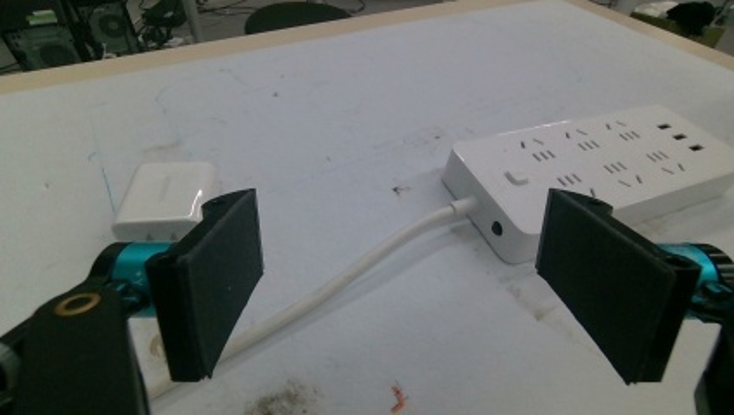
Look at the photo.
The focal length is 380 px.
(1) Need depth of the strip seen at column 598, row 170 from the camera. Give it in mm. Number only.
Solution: 252
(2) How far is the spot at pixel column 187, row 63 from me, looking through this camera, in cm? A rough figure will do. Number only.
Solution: 37
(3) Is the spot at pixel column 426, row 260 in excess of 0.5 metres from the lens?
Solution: no
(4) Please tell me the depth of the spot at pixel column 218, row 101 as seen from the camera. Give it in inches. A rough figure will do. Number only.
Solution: 13
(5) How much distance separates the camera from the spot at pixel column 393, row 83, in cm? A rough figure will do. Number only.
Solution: 37
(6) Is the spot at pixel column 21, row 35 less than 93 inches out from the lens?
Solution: yes
